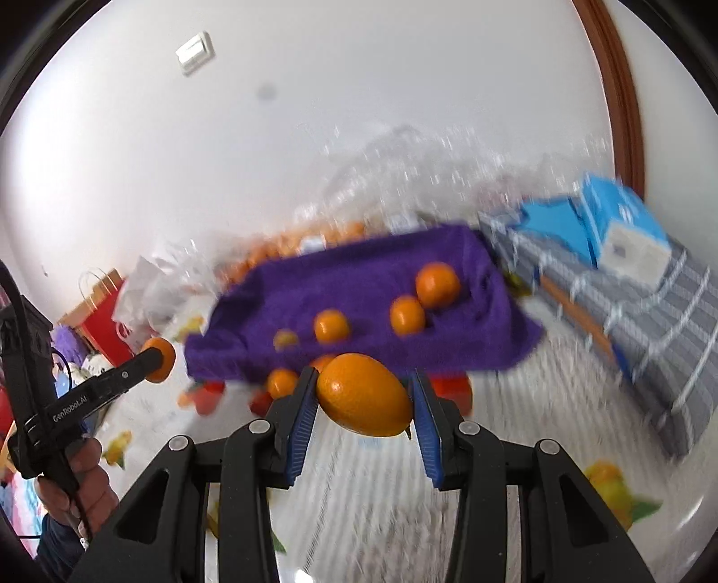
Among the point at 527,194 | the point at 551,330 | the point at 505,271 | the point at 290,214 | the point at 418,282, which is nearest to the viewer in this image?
the point at 551,330

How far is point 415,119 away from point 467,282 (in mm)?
322

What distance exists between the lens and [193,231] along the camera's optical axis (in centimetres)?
58.7

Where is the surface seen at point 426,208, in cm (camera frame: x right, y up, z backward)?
(9.2, 14.6, -39.2)

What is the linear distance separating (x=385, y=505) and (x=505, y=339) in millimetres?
143

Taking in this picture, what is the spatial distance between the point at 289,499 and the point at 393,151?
491mm

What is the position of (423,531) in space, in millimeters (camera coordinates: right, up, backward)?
(35, -132, -119)

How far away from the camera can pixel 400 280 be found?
1.073 feet

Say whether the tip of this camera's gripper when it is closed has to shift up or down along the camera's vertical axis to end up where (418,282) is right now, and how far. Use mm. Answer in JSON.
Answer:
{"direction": "up", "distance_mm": 59}

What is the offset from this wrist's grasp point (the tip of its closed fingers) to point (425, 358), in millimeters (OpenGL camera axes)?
(45, -4, -76)

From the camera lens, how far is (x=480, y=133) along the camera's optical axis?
38.5 centimetres

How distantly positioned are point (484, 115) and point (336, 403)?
0.505 metres

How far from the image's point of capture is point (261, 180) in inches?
19.57

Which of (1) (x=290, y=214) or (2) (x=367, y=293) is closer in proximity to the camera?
(2) (x=367, y=293)

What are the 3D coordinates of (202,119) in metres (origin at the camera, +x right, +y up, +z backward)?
(-0.349, 0.400, -0.416)

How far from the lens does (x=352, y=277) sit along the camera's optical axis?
36.8 cm

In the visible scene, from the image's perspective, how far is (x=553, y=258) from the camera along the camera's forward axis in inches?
7.99

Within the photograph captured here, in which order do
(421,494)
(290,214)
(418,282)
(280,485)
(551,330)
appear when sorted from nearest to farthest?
(280,485) → (421,494) → (551,330) → (418,282) → (290,214)

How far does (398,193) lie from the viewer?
0.426 m

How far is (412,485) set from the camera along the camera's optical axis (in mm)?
148

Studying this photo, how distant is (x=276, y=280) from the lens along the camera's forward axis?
1.357 feet

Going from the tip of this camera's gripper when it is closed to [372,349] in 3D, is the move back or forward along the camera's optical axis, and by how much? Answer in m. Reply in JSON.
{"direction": "forward", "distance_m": 0.083}

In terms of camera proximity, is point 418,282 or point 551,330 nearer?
point 551,330

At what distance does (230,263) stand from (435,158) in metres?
0.402

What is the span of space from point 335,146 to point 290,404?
482 millimetres

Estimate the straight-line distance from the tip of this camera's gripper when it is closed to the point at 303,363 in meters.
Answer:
0.115
